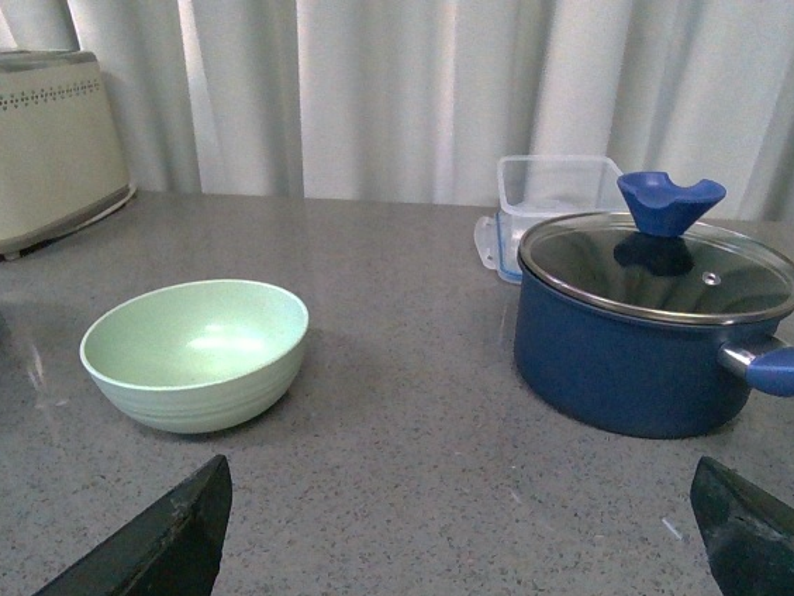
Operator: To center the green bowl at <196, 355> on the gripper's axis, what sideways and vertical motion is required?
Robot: 159 millimeters left and 140 millimeters down
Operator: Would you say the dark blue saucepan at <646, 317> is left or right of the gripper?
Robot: right
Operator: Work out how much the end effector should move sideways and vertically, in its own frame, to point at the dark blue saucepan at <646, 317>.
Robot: 122 millimeters right and 69 millimeters down
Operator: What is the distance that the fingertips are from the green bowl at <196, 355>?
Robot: 343 millimeters
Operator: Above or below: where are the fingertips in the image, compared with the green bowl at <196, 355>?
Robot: below
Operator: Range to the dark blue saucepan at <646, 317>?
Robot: 302 millimeters
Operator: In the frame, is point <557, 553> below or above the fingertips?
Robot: below
